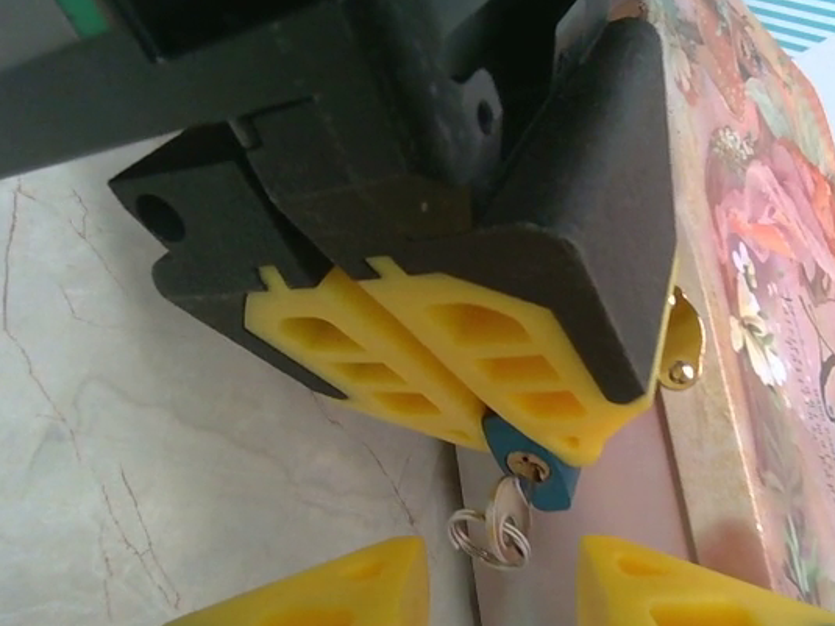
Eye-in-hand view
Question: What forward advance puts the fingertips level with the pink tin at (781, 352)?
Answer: The forward offset of the pink tin at (781, 352) from the gripper's fingertips along the gripper's pointing direction is 73 mm.

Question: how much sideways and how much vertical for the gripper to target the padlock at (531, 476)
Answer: The alignment correction needed for the padlock at (531, 476) in the tool frame is 5 mm right and 4 mm up.

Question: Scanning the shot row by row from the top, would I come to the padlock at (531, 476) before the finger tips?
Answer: Yes.

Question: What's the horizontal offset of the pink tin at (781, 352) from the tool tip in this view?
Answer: Measured sideways from the fingers, the position of the pink tin at (781, 352) is 73 mm right.

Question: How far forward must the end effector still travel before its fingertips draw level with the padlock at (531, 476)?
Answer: In the gripper's forward direction, the gap from the tips to the padlock at (531, 476) measures 17 mm.

